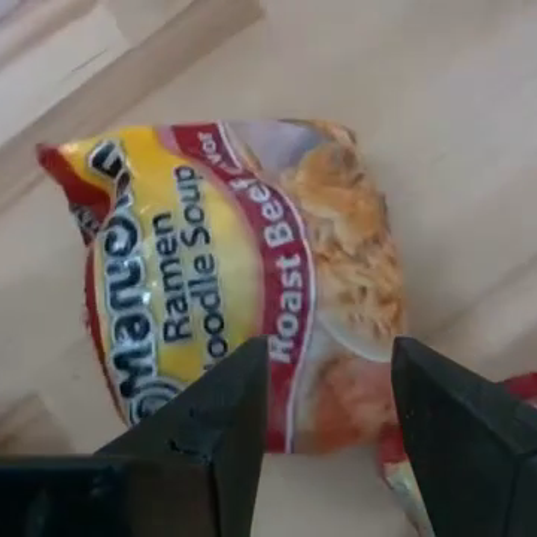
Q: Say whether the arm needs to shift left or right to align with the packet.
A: Left.
